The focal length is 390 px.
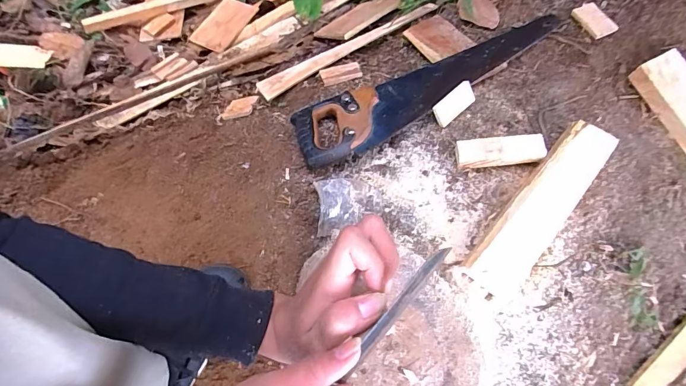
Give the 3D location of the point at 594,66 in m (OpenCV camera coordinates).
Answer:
(0.408, -0.205, 0.633)

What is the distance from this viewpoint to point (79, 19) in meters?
0.958

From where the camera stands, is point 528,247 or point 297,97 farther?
point 297,97

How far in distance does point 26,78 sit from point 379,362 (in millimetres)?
1001

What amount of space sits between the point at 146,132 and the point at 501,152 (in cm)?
62.6

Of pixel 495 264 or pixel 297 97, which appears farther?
pixel 297 97

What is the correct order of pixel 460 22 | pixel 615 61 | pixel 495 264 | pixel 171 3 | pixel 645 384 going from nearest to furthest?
pixel 495 264, pixel 645 384, pixel 615 61, pixel 460 22, pixel 171 3

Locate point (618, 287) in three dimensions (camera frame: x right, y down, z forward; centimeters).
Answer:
(38.1, 13.0, 53.9)

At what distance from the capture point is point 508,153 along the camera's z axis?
1.791 ft

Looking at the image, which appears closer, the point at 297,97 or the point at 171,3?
the point at 297,97

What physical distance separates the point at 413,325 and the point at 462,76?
1.366 feet

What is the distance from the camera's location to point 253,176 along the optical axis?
59.8 cm

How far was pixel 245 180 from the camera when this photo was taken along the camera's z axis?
23.49 inches

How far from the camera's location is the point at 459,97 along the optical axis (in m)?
0.607

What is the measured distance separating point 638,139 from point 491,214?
27.0cm

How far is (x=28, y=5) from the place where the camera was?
99.4cm

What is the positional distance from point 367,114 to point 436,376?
38.3 centimetres

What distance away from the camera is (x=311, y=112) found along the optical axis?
1.997 feet

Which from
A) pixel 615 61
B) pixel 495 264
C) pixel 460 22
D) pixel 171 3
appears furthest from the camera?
pixel 171 3

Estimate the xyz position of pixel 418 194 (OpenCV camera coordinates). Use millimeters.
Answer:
(109, 2, 562)

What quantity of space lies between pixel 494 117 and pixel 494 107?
2.2 centimetres

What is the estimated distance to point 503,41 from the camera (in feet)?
2.219

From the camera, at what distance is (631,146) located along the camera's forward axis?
0.588 meters
